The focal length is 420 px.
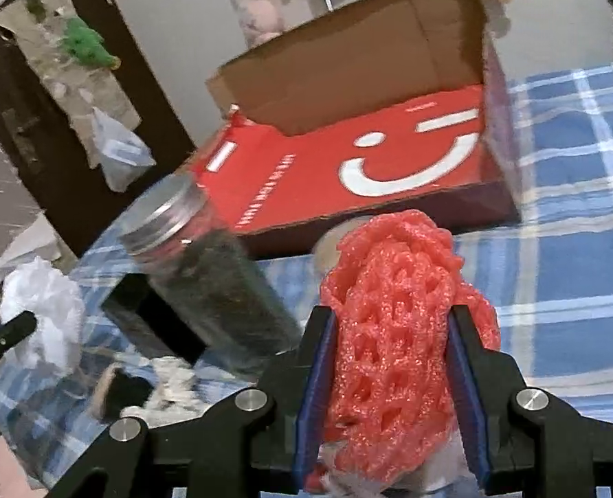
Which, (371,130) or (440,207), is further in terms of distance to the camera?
(371,130)

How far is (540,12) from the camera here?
3.295ft

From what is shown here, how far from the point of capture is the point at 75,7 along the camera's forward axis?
1369mm

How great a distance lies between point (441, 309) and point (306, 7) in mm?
1463

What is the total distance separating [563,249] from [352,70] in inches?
14.04

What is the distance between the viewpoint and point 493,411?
0.234ft

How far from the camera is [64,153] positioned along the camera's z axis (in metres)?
1.366

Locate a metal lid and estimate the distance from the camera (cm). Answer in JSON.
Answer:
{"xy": [163, 215], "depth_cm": 20.1}

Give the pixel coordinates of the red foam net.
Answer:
(392, 322)

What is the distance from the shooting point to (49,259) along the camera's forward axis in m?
1.242

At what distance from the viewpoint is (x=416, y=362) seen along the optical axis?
105 millimetres

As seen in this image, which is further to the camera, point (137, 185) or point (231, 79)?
point (137, 185)

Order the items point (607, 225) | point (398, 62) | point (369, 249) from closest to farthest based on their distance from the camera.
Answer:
point (369, 249)
point (607, 225)
point (398, 62)

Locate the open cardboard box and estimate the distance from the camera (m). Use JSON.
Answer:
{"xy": [392, 171], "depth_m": 0.373}

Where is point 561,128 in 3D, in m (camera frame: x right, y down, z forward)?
(0.207, -0.098, 0.293)

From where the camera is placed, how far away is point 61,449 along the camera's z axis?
30.5 cm

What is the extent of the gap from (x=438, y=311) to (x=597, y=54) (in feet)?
4.609

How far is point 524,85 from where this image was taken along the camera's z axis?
15.07 inches

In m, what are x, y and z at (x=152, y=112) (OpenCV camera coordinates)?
(-0.706, -0.577, 1.734)

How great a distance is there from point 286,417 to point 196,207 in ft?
0.503
